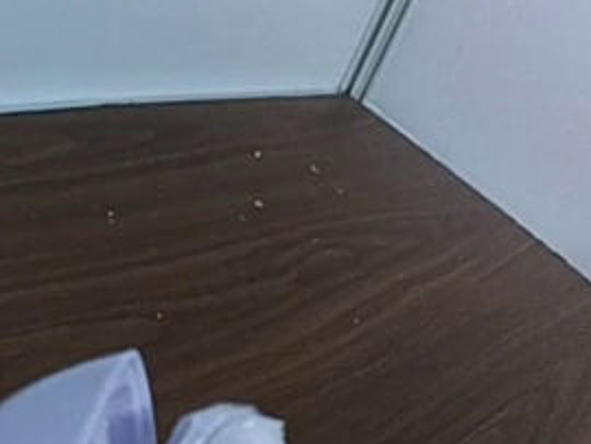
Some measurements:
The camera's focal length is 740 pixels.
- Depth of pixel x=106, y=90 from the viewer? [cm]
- about 65.5 cm
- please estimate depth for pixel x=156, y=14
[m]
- about 0.645 m
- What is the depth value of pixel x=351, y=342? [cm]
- about 49.2 cm
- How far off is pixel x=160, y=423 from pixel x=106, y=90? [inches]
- about 15.0 in
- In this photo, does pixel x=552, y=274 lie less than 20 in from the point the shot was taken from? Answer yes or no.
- no
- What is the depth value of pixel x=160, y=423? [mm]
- about 365 mm
